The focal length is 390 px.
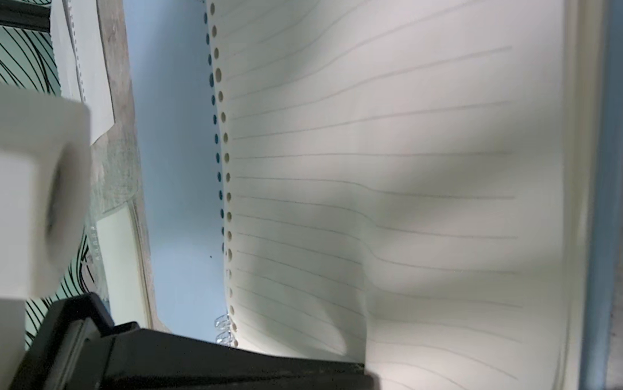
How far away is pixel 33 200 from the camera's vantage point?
0.255 feet

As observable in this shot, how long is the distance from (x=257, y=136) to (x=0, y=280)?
117 mm

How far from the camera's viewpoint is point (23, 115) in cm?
8.4

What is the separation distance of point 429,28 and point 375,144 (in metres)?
0.033

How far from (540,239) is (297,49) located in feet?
0.342

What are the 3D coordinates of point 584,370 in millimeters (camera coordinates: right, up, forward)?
(63, -38, 80)

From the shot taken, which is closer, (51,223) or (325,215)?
(51,223)

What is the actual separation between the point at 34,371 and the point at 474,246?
0.451 feet

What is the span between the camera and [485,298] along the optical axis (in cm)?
9.9

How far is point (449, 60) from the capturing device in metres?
0.099

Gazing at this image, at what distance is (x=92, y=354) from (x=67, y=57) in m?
0.575

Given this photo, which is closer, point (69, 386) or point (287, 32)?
point (69, 386)

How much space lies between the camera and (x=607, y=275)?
0.077m

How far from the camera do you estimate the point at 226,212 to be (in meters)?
0.216

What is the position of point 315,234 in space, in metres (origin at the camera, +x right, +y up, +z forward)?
(0.003, -0.015, 0.153)

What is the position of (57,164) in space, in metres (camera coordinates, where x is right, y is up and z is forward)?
(-0.050, 0.005, 0.083)

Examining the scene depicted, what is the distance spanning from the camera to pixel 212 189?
0.230 m

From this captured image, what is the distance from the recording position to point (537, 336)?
8.9 cm

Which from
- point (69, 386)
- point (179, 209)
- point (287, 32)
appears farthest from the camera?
point (179, 209)

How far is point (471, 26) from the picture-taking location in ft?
0.309

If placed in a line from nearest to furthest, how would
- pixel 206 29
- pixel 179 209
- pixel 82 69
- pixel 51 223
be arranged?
pixel 51 223 → pixel 206 29 → pixel 179 209 → pixel 82 69

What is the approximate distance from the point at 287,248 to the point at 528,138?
10.7cm

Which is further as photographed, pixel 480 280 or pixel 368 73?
pixel 368 73
